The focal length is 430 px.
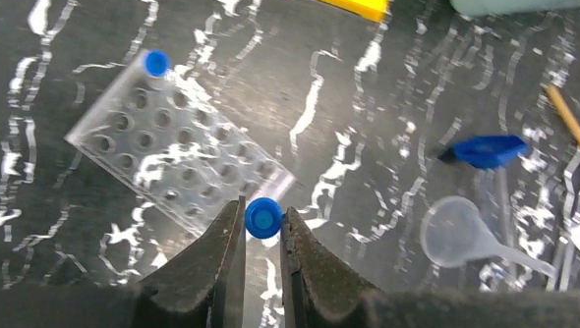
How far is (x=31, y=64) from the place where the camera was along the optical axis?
0.896 ft

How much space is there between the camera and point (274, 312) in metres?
0.343

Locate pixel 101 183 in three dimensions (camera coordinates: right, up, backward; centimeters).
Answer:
(-13.3, -1.4, -29.3)

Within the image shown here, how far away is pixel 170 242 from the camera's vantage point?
1.024 ft

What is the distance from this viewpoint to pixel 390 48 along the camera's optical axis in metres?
0.351

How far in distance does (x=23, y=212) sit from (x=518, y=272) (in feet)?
1.404

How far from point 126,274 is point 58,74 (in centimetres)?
14.9

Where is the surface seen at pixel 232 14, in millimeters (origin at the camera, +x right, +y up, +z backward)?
(-42, 110, -310)

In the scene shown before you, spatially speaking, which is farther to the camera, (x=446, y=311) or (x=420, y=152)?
(x=420, y=152)

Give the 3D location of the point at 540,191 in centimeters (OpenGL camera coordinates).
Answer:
(23.7, -2.7, -41.2)

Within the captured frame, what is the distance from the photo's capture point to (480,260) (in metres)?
0.399

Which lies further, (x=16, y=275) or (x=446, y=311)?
(x=16, y=275)

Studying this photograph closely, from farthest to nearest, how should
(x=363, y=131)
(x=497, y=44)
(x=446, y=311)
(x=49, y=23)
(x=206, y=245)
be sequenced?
(x=497, y=44) → (x=363, y=131) → (x=49, y=23) → (x=206, y=245) → (x=446, y=311)

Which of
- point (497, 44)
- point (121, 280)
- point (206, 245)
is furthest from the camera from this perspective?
point (497, 44)

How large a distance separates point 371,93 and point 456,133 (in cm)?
9.0

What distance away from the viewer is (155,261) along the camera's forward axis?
310mm

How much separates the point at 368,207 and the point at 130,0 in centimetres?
24.1

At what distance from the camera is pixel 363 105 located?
1.143ft

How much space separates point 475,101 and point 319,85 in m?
0.147

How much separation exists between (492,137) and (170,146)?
268 millimetres

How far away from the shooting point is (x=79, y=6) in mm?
278

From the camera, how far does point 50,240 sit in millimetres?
287

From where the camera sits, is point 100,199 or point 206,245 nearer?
point 206,245
